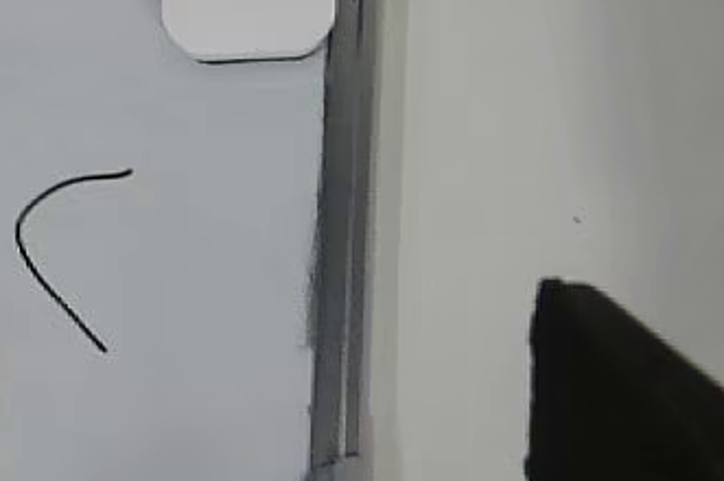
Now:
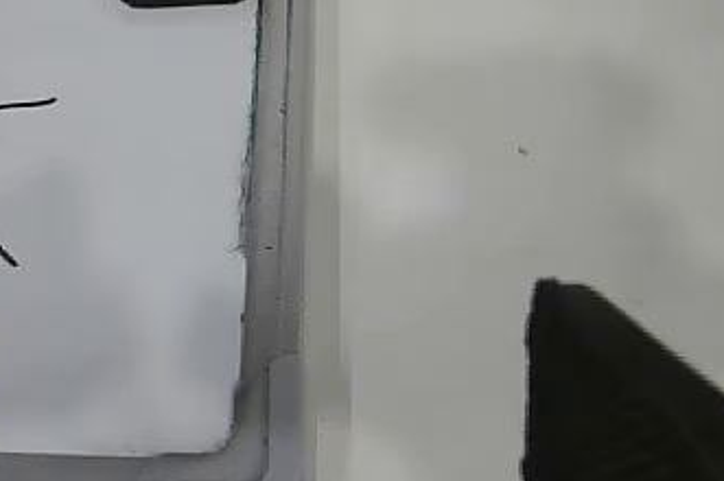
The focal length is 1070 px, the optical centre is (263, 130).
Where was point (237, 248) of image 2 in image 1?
[304, 338]
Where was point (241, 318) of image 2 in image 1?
[308, 408]
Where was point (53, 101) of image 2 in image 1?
[129, 173]
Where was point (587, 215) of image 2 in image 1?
[630, 298]
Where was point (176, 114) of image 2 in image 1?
[246, 190]
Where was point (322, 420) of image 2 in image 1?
out of view
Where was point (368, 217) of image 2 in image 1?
[425, 294]
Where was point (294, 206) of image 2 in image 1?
[356, 288]
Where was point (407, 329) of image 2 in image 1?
[455, 409]
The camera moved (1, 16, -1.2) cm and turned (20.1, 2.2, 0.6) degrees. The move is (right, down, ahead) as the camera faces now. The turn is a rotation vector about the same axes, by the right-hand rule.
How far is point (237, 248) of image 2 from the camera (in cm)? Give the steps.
In image 1: (304, 338)
Lens distortion: small
Corrected for the turn = (304, 338) rotated by (-20.1, -2.2, -0.6) degrees = (270, 775)
Disparity in y = 775 - 248 = 527 px
Pixels from centre = 775 - 130 = 645 px
Depth = (focal length * move down - pixels from centre * move ahead) / disparity = (1070 * 16 - 645 * (-1.2)) / 527 = (17120 - (-774)) / 527 = 17894 / 527 = 34.0 cm
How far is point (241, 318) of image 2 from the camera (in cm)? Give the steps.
In image 1: (308, 408)
Lens distortion: small
Corrected for the turn = (308, 408) rotated by (-20.1, -2.2, -0.6) degrees = (276, 869)
Disparity in y = 869 - 318 = 551 px
Pixels from centre = 869 - 130 = 739 px
Depth = (focal length * move down - pixels from centre * move ahead) / disparity = (1070 * 16 - 739 * (-1.2)) / 551 = (17120 - (-886.8)) / 551 = 18006.8 / 551 = 32.7 cm
